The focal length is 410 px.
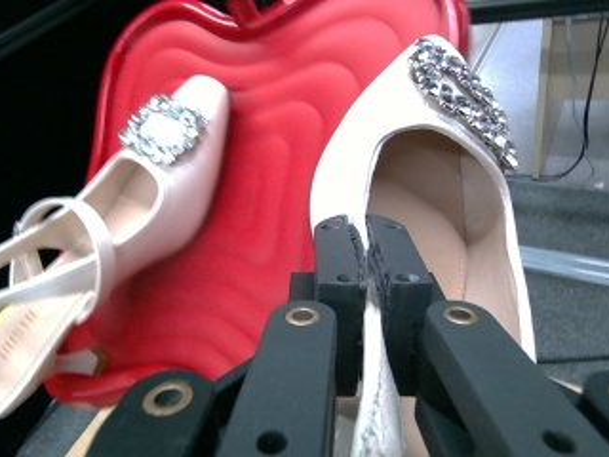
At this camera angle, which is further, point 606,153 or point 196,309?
point 606,153

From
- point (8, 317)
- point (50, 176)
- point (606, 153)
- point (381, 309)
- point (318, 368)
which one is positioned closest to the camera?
point (318, 368)

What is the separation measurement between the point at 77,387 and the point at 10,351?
0.050m

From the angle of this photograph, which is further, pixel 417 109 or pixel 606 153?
pixel 606 153

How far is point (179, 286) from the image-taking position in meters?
0.274

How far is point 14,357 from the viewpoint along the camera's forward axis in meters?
0.234

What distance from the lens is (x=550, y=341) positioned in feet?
3.619

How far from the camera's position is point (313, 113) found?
24.4 centimetres

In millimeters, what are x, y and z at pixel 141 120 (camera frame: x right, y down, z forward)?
(-99, -66, 255)

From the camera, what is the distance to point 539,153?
4.835 feet

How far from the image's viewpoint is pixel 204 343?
258mm

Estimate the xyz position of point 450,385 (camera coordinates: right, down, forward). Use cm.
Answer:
(2.2, 2.4, 6.2)

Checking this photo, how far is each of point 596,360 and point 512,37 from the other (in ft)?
6.162

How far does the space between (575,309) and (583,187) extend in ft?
1.665

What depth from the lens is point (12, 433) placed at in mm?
856

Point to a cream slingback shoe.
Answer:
(438, 179)

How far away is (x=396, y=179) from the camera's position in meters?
0.174

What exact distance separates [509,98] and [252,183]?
6.480ft
